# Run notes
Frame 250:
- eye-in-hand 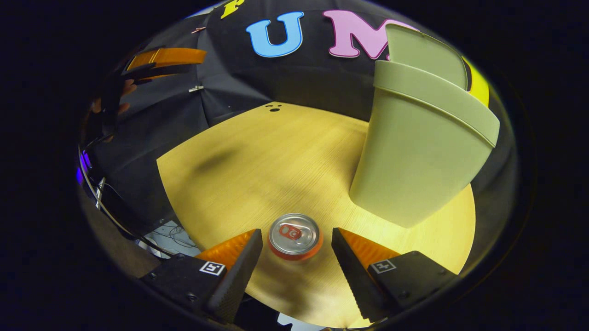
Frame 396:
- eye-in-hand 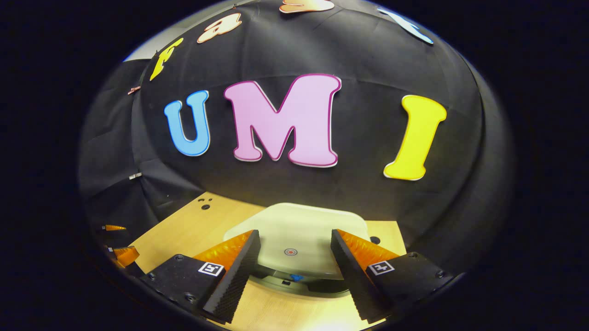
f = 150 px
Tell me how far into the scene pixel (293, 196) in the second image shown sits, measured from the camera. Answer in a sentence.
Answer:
The depth is 53.6 cm.
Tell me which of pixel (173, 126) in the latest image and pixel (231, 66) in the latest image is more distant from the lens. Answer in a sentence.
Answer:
It would be pixel (173, 126) in the latest image.
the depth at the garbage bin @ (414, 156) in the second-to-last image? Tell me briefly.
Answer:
Looks like 14.6 cm.
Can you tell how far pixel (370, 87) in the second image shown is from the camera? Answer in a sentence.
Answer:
It's 26.3 cm away.
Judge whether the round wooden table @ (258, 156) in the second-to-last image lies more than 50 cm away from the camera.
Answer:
no
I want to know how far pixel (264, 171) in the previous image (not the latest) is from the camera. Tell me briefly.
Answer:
Maybe 35.2 cm.
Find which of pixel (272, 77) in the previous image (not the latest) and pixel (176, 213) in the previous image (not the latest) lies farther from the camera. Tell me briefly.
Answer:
Pixel (272, 77) in the previous image (not the latest).
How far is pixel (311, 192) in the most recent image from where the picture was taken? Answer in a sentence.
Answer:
Pixel (311, 192) in the most recent image sits about 49.6 cm away.
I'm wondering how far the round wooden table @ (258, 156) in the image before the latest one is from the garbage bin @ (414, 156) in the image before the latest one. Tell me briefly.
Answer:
Straight line: 36.2 cm.
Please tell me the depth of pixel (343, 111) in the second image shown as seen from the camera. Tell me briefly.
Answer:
Somewhere near 31.8 cm.
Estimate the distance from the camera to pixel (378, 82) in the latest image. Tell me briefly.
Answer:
About 24.7 cm.
